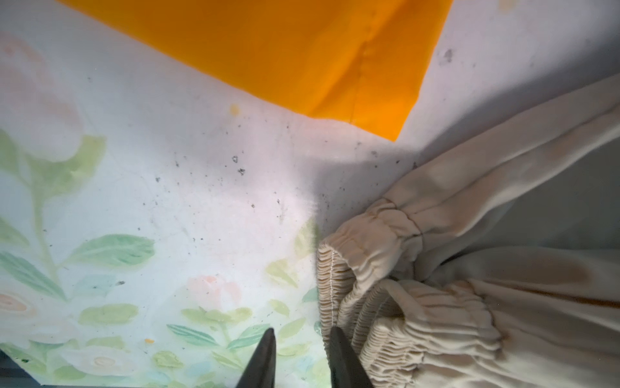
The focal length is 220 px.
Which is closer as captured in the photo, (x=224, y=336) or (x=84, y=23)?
(x=84, y=23)

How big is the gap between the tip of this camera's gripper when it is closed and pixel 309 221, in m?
0.058

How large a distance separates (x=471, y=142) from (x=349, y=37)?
7.2 centimetres

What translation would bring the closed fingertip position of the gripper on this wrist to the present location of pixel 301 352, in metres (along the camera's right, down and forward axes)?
(0.001, 0.088, 0.134)

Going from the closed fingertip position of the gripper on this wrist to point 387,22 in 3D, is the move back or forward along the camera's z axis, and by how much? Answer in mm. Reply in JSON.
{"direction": "back", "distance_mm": 24}

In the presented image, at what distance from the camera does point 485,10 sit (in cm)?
8.0

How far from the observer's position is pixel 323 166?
11.1 centimetres

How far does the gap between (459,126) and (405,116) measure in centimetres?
4.1

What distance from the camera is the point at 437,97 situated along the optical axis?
0.095 meters

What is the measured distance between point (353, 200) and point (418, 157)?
3.9 centimetres

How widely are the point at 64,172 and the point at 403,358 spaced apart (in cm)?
19.1

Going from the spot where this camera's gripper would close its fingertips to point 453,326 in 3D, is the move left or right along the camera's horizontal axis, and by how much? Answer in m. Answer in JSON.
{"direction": "right", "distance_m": 0.066}

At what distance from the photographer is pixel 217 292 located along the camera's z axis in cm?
16.3

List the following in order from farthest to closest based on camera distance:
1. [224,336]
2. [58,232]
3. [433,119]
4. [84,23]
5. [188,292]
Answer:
1. [224,336]
2. [188,292]
3. [58,232]
4. [433,119]
5. [84,23]

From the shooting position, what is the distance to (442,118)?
100mm

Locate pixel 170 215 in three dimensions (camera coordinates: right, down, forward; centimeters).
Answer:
(-7.4, 0.3, 12.2)

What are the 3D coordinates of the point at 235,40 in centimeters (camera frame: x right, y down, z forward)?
(-2.2, -5.3, 7.2)

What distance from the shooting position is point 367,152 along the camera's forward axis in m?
0.108

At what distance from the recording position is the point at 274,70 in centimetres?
7.7

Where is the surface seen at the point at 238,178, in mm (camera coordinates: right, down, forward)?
(-33, -15, 112)

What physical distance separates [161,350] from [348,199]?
0.223 metres

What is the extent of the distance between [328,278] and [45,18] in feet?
0.511

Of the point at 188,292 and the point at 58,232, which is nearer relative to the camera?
the point at 58,232

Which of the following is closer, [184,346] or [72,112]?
[72,112]

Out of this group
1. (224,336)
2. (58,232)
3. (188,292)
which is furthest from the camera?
(224,336)

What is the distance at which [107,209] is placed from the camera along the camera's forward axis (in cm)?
11.8

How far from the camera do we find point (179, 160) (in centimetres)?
10.5
